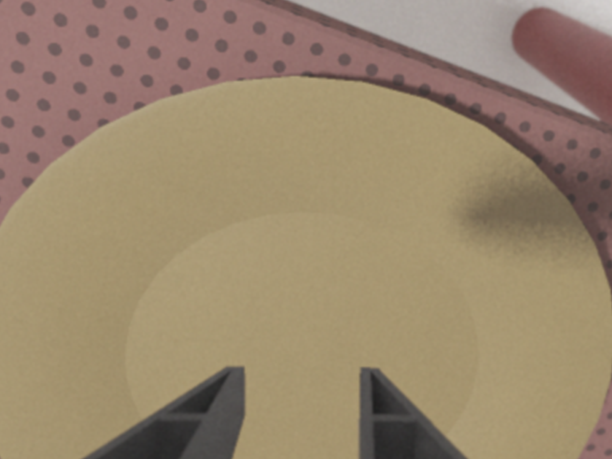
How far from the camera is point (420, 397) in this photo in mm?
280

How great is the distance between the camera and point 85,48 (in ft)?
0.73

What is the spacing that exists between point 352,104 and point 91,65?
3.41 inches

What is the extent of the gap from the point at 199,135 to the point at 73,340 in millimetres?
98

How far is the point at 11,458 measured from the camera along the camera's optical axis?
0.28 meters

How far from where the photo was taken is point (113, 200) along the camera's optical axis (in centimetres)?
23.4

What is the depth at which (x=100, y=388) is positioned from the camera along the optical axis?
0.28 metres

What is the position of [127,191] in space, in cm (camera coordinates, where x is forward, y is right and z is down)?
(23.3, -5.9, -1.3)

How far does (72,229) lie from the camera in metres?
0.24

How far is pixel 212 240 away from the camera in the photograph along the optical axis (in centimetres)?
24.9

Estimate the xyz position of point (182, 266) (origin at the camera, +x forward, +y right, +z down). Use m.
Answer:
(0.254, -0.045, 0.013)

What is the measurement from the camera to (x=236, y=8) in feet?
0.71
